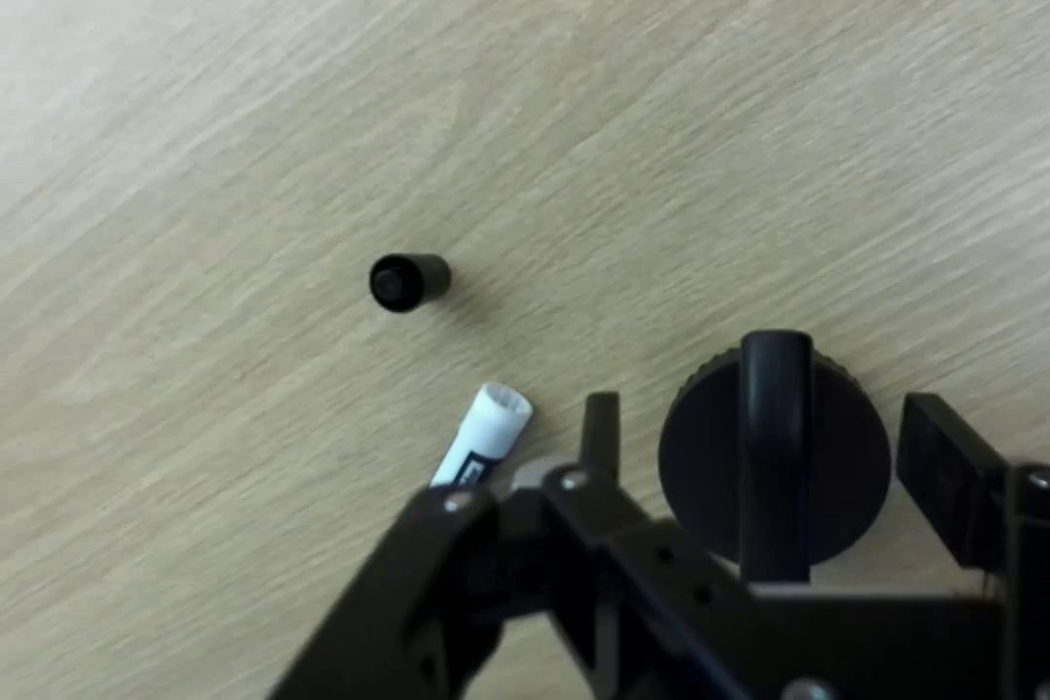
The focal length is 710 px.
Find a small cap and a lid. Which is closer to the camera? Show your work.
Small cap: at (409, 282), depth: about 21.8 cm
Lid: at (775, 458), depth: about 17.5 cm
Comparison: 17.5 < 21.8
Answer: lid
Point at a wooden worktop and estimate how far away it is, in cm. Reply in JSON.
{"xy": [604, 164], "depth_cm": 22.8}
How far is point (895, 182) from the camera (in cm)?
21.5
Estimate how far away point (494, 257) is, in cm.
23.9
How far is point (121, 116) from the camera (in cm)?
25.3
